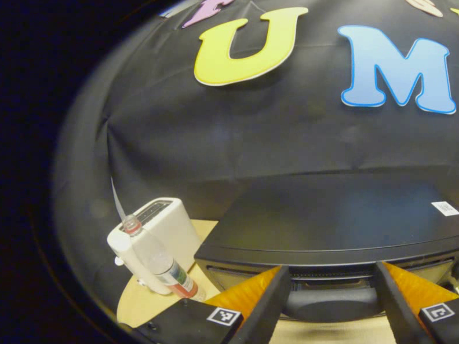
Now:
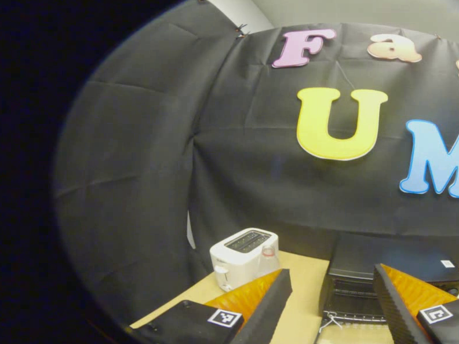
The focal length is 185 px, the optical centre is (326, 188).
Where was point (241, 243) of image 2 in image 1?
[139, 221]
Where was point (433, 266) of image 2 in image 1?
[421, 212]
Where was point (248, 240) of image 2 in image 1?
[147, 215]
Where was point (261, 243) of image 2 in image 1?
[156, 215]
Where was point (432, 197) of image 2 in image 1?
[394, 111]
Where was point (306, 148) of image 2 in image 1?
[204, 81]
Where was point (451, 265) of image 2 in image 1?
[453, 210]
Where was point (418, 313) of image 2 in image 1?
on the gripper
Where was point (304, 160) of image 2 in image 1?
[203, 95]
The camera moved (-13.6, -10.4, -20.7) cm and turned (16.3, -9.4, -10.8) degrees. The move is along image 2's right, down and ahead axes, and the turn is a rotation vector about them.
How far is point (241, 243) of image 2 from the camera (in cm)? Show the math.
Same point in image 1: (139, 221)
Lens distortion: too large to triangulate
Depth ~ 49.3 cm
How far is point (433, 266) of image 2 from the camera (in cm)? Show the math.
Same point in image 1: (421, 212)
Lens distortion: too large to triangulate
Depth ~ 37.7 cm
